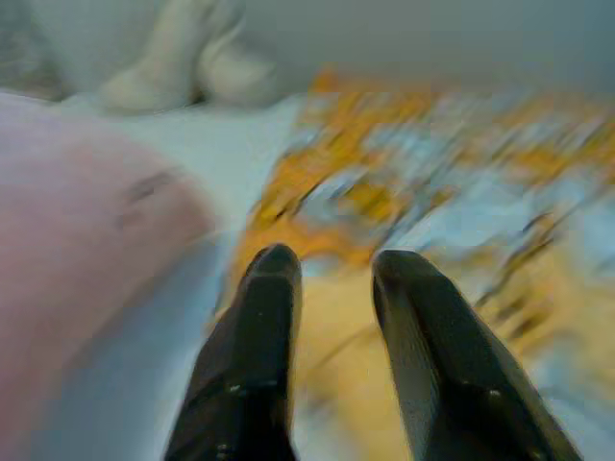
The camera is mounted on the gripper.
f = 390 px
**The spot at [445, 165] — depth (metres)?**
0.564 metres

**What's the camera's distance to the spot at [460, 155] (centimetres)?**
60.1 centimetres

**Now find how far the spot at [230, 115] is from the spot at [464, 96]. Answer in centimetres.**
54.1 centimetres

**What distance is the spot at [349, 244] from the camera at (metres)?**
0.398 metres

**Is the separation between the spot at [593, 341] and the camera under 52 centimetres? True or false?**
true

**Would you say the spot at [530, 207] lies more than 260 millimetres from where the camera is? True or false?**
true

